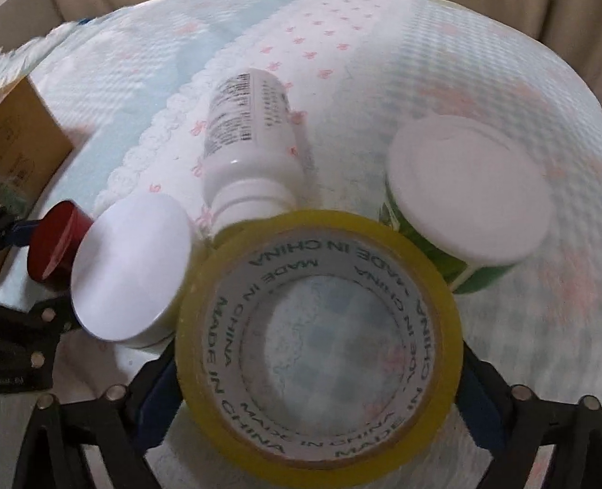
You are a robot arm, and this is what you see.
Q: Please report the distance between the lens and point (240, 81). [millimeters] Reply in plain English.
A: Point (240, 81) sits 132 millimeters from the camera.
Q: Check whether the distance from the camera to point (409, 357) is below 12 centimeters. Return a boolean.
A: true
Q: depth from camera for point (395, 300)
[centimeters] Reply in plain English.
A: The estimated depth of point (395, 300) from the camera is 9.8 centimeters.
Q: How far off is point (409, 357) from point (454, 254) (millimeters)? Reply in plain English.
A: In the real scene, point (454, 254) and point (409, 357) are separated by 41 millimeters, point to point.
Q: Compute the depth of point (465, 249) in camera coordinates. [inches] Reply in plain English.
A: The distance from the camera to point (465, 249) is 3.0 inches.
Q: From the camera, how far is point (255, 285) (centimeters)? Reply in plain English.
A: Along the camera's viewing axis, point (255, 285) is 10.3 centimeters out.
